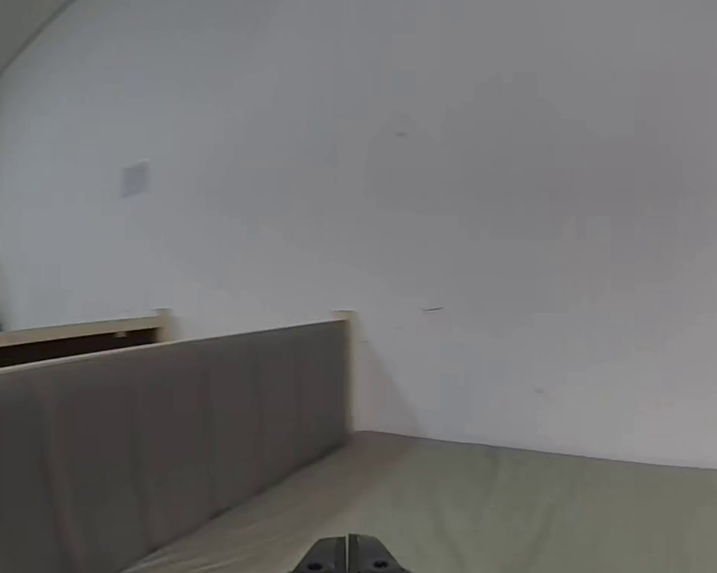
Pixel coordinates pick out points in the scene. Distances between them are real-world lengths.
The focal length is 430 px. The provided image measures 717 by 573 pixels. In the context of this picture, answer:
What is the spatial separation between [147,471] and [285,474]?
419 mm

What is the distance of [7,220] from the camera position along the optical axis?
2.565m

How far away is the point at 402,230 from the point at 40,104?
9.356ft

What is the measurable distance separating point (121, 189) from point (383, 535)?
193.2 cm

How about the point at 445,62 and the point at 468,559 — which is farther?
the point at 445,62

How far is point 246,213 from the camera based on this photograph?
1.547 meters

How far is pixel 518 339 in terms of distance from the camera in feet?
3.777

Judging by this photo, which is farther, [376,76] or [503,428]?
[376,76]

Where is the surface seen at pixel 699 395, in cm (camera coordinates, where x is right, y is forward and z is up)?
(94.0, 91.6, -25.0)

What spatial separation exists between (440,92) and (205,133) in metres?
0.944

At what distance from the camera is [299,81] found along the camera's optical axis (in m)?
1.461

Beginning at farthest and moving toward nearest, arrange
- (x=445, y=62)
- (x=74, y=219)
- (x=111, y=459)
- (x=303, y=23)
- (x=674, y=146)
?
(x=74, y=219)
(x=303, y=23)
(x=445, y=62)
(x=674, y=146)
(x=111, y=459)

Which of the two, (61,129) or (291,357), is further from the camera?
(61,129)

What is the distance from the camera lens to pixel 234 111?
1.581 meters

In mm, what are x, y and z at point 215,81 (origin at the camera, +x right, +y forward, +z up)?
(-575, 1629, 874)

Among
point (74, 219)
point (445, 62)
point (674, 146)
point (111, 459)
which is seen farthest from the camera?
point (74, 219)

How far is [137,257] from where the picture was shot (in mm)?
1814

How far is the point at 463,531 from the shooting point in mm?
688

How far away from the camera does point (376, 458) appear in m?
1.073

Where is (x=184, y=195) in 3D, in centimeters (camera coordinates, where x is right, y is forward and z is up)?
(-71.0, 168.3, 39.4)

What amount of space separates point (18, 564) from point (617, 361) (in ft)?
4.434

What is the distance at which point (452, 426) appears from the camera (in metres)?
1.221

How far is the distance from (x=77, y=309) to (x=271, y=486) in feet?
6.034
